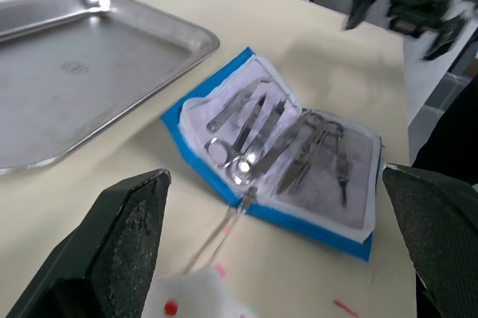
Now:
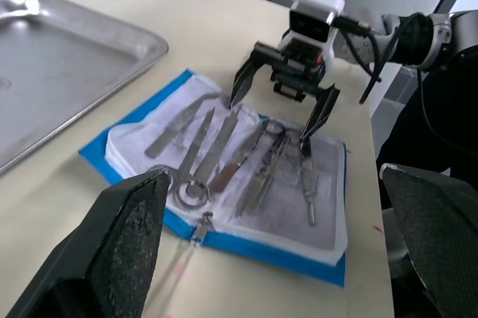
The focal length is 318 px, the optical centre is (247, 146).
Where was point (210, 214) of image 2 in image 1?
[255, 188]
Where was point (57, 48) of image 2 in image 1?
[123, 41]
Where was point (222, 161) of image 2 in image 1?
[267, 145]
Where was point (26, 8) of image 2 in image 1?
[99, 5]
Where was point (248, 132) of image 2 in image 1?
[291, 122]
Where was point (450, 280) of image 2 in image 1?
on the gripper
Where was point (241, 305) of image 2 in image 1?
[278, 264]
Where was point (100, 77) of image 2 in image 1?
[160, 67]
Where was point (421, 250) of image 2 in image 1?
on the gripper
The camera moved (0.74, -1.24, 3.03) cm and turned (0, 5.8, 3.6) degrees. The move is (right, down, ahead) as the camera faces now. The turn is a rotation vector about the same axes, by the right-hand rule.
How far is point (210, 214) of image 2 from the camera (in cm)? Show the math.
In image 1: (255, 188)
Lens distortion: small
Without the rotation = (255, 188) rotated by (0, -5.8, -3.6) degrees = (225, 189)
Parallax in y = 189 - 214 = -25 px
Pixels from centre = 189 - 146 = 43 px
Depth = (focal length * move down - pixels from centre * move ahead) / parallax = (318 * (-1.24) - 43 * 3.03) / (-25) = (-394.32 - 130.29) / (-25) = -524.61 / (-25) = 21.0 cm
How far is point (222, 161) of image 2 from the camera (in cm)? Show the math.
In image 1: (267, 145)
Lens distortion: small
Without the rotation = (267, 145) rotated by (0, -5.8, -3.6) degrees = (235, 145)
Parallax in y = 145 - 161 = -16 px
Pixels from centre = 145 - 146 = -1 px
Depth = (focal length * move down - pixels from centre * move ahead) / parallax = (318 * (-1.24) - (-1) * 3.03) / (-16) = (-394.32 - (-3.03)) / (-16) = -391.29 / (-16) = 24.5 cm
